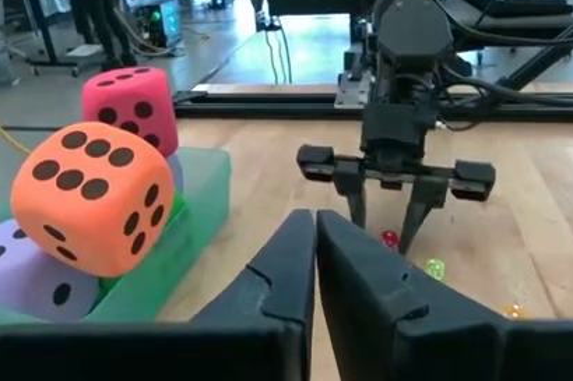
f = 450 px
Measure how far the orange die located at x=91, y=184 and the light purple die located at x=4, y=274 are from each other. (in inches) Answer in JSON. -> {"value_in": 4.4}
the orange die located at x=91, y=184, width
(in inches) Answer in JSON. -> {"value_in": 4.0}
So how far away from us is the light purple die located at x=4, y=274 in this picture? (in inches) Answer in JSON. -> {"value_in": 12.6}
